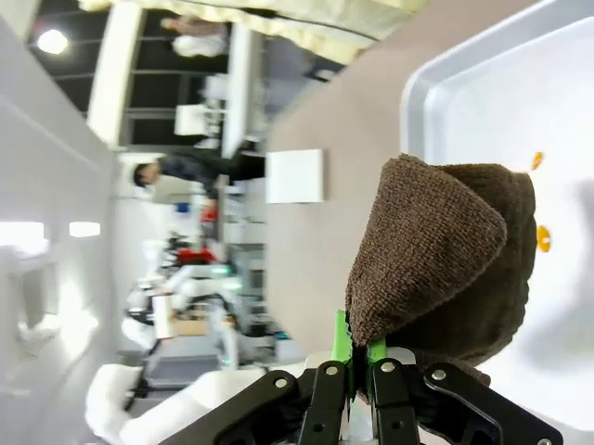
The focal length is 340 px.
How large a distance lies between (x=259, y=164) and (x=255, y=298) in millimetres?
939

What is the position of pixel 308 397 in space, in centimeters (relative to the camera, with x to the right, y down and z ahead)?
(0.5, 5.2, 9.8)

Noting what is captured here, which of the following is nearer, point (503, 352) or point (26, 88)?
point (503, 352)

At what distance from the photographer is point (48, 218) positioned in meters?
2.782

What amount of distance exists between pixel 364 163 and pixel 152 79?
6.098 metres

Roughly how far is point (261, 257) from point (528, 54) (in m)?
2.387

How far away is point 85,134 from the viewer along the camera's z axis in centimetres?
379.8

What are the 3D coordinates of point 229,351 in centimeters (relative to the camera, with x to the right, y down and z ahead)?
(-47.0, 89.9, 241.8)

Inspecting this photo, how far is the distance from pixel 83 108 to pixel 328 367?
608.0 centimetres

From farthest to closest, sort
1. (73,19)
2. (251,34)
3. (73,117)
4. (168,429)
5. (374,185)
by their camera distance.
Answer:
1. (73,19)
2. (73,117)
3. (251,34)
4. (168,429)
5. (374,185)

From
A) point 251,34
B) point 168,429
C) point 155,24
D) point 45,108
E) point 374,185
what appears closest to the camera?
point 374,185

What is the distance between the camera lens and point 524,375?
0.228 m

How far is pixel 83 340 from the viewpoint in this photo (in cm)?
359.6

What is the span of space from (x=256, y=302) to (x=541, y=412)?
224.2 cm

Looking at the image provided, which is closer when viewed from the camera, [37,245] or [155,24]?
[37,245]

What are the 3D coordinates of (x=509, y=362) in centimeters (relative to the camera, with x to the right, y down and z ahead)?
(19.7, 11.8, 24.8)

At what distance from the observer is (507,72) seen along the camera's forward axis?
24.5 cm

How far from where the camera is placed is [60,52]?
410.3 cm

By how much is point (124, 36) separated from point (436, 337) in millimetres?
6406

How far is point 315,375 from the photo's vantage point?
10.5cm

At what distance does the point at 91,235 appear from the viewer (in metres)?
4.259

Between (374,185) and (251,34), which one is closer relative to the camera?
(374,185)

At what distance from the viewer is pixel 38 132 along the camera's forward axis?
94.27 inches
